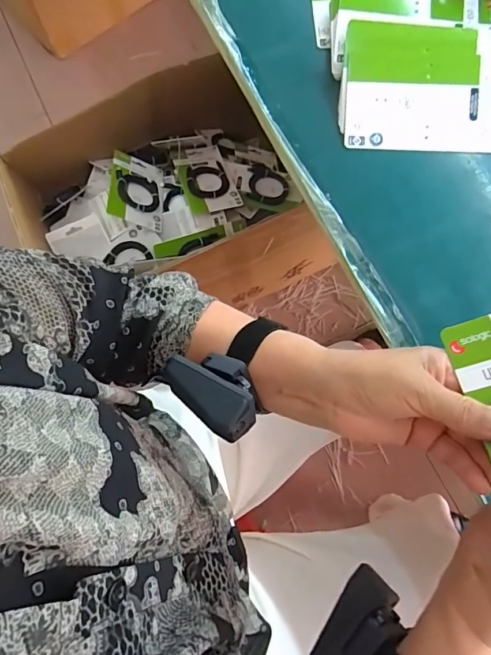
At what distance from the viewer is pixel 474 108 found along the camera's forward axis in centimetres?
44.0

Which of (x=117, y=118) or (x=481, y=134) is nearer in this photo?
(x=481, y=134)

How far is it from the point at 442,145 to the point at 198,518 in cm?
42.9

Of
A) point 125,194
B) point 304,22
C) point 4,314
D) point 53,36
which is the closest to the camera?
point 4,314

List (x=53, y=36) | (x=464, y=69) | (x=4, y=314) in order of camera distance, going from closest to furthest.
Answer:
(x=4, y=314)
(x=464, y=69)
(x=53, y=36)

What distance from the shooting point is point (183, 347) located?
1.117ft

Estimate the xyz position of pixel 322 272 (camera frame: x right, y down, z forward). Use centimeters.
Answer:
(21.3, -15.3, 119.6)

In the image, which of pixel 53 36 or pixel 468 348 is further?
pixel 53 36

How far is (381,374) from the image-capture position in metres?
0.267

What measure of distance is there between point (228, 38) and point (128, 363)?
0.392 metres

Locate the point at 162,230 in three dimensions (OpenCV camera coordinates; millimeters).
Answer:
(-154, -180, 805)

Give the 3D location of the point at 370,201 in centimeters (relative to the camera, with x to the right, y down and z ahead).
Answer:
(12.9, -13.0, 43.7)

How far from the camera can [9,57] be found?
54.47 inches

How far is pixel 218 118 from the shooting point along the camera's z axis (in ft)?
3.169

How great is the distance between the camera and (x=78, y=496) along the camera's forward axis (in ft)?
0.736

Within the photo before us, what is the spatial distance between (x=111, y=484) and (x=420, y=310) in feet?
1.008

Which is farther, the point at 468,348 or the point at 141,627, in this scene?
the point at 468,348

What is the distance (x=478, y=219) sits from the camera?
0.425m

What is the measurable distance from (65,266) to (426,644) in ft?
1.118

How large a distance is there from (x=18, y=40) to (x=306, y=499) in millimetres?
1582

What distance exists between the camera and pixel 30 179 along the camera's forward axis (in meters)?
0.854

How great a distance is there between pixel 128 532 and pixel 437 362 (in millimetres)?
208

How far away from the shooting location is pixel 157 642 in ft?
0.805
